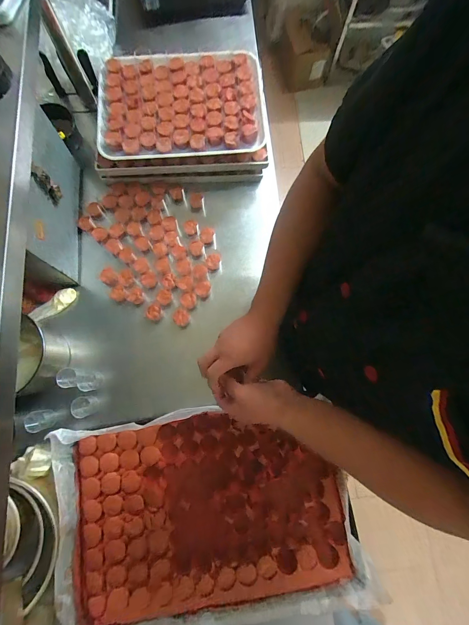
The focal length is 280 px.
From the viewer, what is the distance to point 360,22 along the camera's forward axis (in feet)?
5.12

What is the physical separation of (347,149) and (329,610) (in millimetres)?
808

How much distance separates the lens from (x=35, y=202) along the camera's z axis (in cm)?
59.2

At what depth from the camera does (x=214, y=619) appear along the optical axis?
0.56 m

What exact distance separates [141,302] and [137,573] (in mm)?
581

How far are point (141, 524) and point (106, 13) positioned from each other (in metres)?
1.37

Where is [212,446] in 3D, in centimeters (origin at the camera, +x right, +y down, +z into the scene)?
(-5.0, 30.3, 64.3)

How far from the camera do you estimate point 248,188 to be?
31.64 inches

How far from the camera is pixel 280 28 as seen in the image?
1.70m

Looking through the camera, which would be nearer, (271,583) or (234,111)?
(271,583)

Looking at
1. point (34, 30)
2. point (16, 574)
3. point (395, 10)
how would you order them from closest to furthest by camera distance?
1. point (16, 574)
2. point (34, 30)
3. point (395, 10)

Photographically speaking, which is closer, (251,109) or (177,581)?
(177,581)

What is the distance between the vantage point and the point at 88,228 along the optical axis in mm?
761

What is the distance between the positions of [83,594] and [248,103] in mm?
1165

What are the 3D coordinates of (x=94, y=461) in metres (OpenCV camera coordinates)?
(-0.309, 0.330, 0.616)

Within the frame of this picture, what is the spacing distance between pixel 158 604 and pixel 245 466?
30.7cm

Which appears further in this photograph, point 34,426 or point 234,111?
point 234,111

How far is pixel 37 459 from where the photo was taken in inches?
22.92

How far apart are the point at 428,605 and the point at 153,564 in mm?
1480

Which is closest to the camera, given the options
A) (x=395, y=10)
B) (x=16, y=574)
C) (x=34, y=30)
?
(x=16, y=574)

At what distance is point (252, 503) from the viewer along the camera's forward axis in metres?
0.62

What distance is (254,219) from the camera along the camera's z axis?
803 millimetres

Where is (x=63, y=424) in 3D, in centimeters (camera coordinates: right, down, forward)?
(-41.5, 27.1, 67.4)
